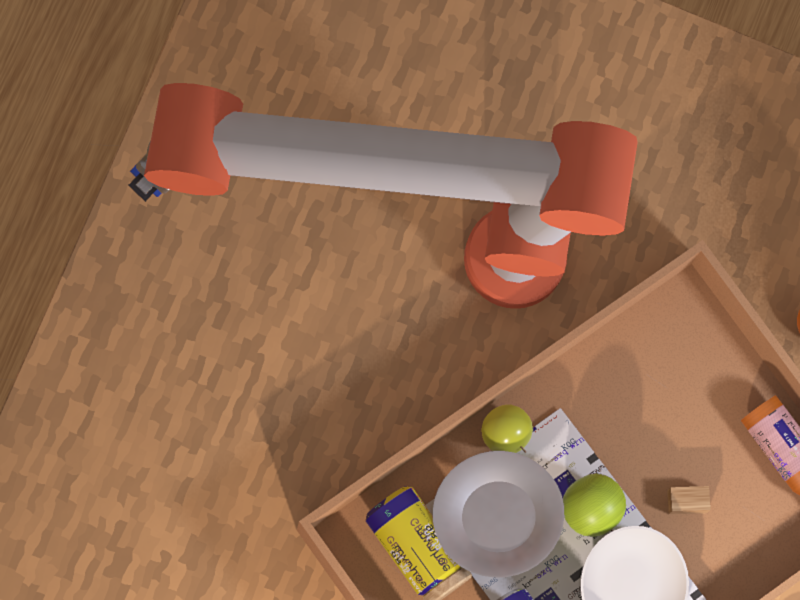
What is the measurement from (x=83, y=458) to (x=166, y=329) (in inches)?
7.37

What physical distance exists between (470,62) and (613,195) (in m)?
0.56

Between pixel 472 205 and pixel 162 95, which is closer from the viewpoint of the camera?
pixel 162 95

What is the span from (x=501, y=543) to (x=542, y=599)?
9.4 centimetres

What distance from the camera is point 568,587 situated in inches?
153.34

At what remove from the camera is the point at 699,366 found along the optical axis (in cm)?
398.0

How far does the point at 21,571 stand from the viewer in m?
3.87

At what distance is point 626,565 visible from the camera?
3.88 m

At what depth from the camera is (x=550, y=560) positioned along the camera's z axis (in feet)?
12.80

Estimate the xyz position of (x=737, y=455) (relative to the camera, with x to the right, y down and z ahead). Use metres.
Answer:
(0.412, 0.190, 3.960)

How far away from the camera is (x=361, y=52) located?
403.7 centimetres

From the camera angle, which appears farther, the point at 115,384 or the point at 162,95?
the point at 115,384

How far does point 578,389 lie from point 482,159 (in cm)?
49.8

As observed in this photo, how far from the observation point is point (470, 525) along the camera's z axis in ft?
12.68

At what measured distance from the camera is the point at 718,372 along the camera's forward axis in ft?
13.06

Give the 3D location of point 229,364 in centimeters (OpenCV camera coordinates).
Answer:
(-20.7, 7.8, 394.2)
